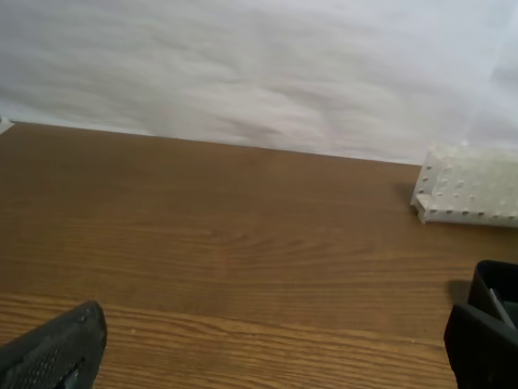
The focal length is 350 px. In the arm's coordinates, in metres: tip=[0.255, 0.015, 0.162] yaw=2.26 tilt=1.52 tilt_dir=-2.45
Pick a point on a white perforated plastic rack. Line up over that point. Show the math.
White perforated plastic rack: pixel (482, 185)
Going straight down, the gripper lands: below the image
Gap right in the image ≈ 0.266 m
Gap up in the image ≈ 0.333 m
Image right, in the arm's axes = (cos(yaw), sin(yaw)) = (cos(2.26), sin(2.26)) = (-0.636, 0.772)
Image up, in the arm's axes = (-sin(yaw), cos(yaw)) = (-0.772, -0.636)
Move = gap right × image right + gap up × image up = 0.266 × (-0.636, 0.772) + 0.333 × (-0.772, -0.636) = (-0.426, -0.006) m
Target = tip + move = (0.255, 0.015) + (-0.426, -0.006) = (-0.171, 0.009) m
Length of the move = √((-0.426)² + (-0.006)²) = 0.426 m
Lined up before moving (within 0.02 m)? 0.426 ≥ 0.02, so no
